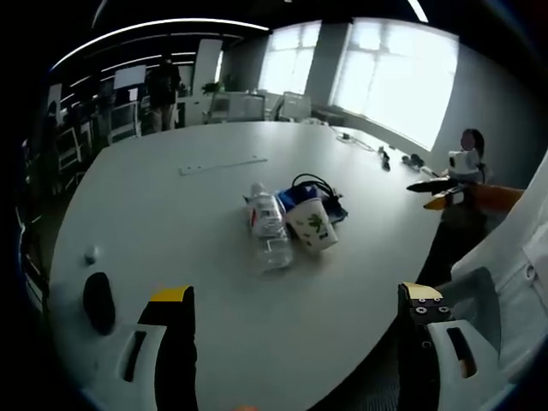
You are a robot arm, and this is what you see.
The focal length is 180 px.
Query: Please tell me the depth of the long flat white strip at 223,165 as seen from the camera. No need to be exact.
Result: 52 cm.
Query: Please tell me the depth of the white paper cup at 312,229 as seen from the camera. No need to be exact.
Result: 29 cm.
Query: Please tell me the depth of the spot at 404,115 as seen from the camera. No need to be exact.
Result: 175 cm.
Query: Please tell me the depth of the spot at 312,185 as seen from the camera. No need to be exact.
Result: 43 cm.
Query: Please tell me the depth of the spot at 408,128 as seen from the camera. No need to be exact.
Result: 177 cm.
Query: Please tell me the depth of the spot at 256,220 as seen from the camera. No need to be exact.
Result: 29 cm.
